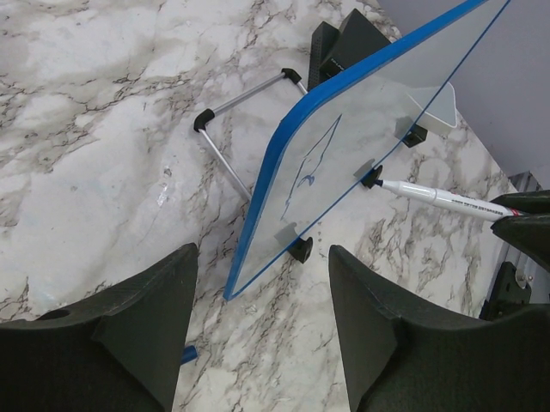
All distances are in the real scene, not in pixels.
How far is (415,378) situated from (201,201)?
26.7cm

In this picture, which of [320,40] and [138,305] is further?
[320,40]

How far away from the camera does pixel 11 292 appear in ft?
0.740

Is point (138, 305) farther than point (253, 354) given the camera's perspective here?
No

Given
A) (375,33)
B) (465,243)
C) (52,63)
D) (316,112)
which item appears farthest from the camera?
(465,243)

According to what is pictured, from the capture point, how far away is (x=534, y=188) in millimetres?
624

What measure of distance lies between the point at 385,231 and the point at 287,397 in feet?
0.725

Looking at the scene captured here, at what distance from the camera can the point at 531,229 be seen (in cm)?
18.0

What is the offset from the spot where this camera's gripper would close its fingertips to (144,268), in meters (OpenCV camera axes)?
(-0.101, 0.028, 0.121)

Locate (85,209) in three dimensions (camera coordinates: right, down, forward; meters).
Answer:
(-0.149, -0.001, 0.259)

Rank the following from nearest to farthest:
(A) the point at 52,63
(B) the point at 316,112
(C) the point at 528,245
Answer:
(B) the point at 316,112, (C) the point at 528,245, (A) the point at 52,63

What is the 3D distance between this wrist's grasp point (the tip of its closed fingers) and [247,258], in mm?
75

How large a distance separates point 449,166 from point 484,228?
113 mm

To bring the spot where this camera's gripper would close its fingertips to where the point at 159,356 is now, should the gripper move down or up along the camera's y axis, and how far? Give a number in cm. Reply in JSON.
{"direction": "down", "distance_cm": 2.5}

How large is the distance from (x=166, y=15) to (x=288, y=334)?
0.338m

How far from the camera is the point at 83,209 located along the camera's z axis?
259mm

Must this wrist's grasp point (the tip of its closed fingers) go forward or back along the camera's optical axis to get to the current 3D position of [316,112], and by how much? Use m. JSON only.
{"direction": "back", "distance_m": 0.028}

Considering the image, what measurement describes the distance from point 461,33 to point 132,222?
0.909 ft

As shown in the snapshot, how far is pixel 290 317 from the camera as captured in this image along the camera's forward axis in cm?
32.5

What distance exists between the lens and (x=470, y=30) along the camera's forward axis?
234 mm

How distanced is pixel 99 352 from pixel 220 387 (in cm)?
24.2

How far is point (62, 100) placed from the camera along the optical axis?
0.270 meters

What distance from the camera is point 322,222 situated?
371 millimetres

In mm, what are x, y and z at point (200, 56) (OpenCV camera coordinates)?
(-80, -159, 345)

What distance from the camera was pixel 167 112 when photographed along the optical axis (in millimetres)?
312

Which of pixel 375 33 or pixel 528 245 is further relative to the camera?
pixel 375 33

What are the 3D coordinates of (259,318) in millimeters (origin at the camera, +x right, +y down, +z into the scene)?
(-17, 99, 309)
